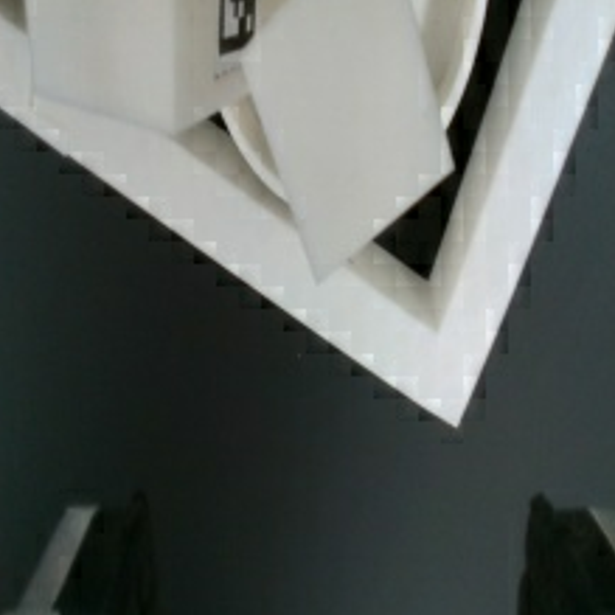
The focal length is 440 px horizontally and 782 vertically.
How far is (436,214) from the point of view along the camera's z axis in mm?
195

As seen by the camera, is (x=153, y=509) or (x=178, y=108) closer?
(x=178, y=108)

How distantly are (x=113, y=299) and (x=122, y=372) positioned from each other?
2.4 centimetres

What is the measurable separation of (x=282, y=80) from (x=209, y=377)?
0.147 meters

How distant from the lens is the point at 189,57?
10.6cm

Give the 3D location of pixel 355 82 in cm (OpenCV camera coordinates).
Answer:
(1.0, -2.7, 9.6)

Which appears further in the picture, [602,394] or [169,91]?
[602,394]

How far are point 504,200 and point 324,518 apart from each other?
13.6 cm

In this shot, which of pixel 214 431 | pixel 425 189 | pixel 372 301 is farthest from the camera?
pixel 214 431

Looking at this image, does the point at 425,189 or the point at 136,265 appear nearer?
the point at 425,189

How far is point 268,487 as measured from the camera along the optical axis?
0.243m

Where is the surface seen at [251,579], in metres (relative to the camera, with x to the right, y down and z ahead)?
(-0.033, 0.090, 0.261)

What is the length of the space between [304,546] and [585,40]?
188 mm

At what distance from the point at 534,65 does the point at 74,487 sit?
0.847 ft

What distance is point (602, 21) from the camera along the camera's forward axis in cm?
14.2

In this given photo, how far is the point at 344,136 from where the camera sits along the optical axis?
99mm

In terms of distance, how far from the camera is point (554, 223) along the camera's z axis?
0.191 meters

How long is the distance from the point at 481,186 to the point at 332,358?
0.084 meters

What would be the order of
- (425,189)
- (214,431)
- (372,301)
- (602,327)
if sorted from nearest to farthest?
(425,189) → (372,301) → (602,327) → (214,431)

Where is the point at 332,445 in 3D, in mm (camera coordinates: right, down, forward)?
(13, 41, 232)

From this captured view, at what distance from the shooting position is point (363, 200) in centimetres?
10.2

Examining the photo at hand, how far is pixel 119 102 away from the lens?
0.104m

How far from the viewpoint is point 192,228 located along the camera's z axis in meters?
0.176
